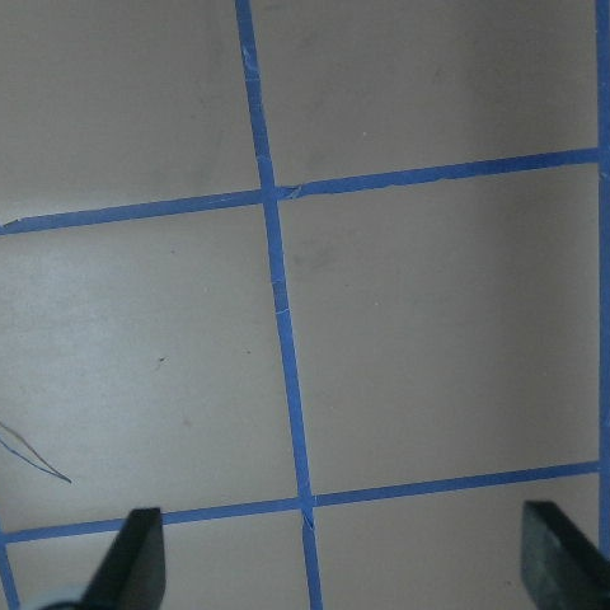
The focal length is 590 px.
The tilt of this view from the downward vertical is 12°.
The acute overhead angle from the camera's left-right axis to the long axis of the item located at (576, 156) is 7°.
